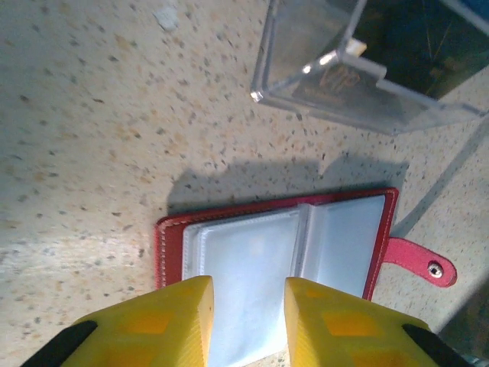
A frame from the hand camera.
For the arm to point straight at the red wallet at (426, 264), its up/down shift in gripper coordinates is 0.068m down.
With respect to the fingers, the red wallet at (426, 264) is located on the right.
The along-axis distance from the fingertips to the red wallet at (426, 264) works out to 0.089m.
